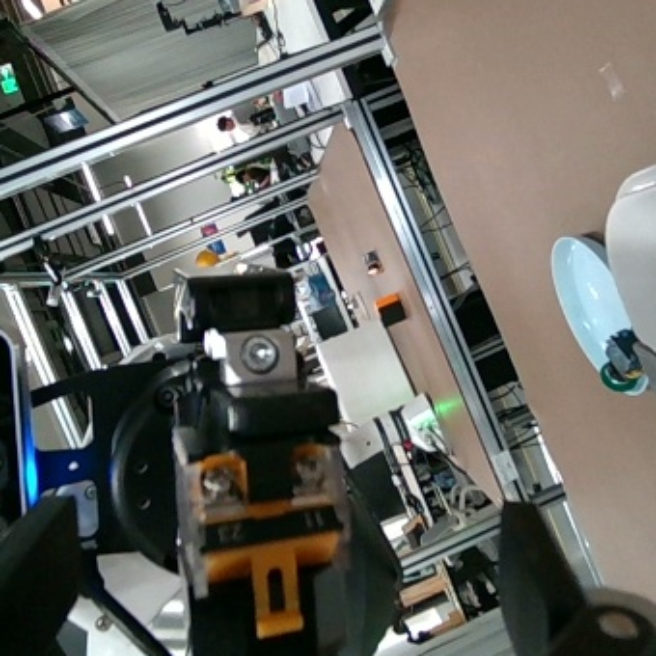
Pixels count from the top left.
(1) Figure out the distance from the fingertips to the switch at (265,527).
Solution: 0.8 centimeters
